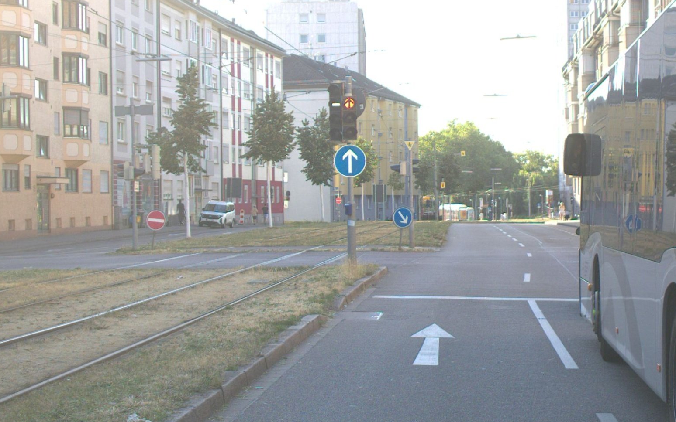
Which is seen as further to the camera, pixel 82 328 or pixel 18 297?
pixel 18 297

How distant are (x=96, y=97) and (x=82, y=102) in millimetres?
882

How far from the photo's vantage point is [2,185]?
65.8 m

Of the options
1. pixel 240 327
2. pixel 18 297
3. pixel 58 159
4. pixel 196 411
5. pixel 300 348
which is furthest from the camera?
pixel 58 159

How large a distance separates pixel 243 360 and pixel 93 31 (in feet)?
218

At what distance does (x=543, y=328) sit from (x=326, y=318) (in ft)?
8.80

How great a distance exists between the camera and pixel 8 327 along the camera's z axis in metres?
18.6

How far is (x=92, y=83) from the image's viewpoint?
77.3 metres

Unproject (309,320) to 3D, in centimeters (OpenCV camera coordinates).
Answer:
(-33, 128, 1760)

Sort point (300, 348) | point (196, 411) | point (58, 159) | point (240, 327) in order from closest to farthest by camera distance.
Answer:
1. point (196, 411)
2. point (300, 348)
3. point (240, 327)
4. point (58, 159)

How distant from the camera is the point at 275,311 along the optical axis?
65.8 feet

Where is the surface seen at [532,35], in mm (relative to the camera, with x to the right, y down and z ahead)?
(8128, -7287, 62318)

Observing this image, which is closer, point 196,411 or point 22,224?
point 196,411

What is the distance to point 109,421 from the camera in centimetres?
934

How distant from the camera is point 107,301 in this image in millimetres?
23040

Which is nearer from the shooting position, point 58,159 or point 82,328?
point 82,328

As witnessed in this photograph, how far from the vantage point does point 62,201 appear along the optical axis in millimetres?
74604

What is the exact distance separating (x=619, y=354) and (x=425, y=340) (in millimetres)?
2908

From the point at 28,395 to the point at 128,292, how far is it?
44.9 feet

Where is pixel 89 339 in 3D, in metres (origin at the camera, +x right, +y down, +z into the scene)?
(-2.73, 1.41, 16.47)

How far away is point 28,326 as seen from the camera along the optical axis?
1849cm

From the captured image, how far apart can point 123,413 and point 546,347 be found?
733 cm

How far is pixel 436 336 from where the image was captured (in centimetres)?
1718
